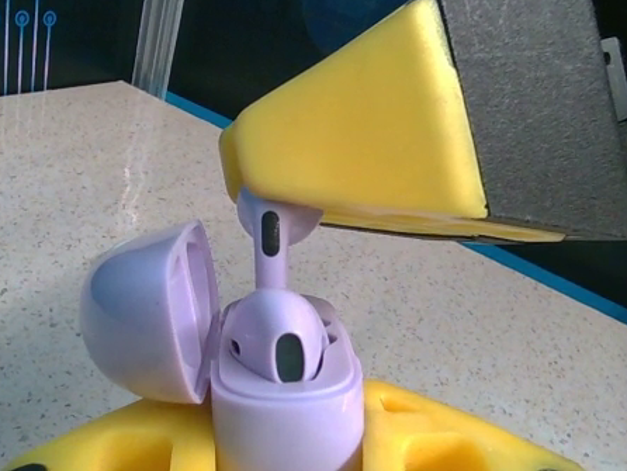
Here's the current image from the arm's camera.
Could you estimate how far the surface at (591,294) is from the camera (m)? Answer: 0.623
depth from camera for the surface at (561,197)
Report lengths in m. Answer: 0.091
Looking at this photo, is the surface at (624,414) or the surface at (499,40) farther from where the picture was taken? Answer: surface at (624,414)
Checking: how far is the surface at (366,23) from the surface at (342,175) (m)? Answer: 0.608
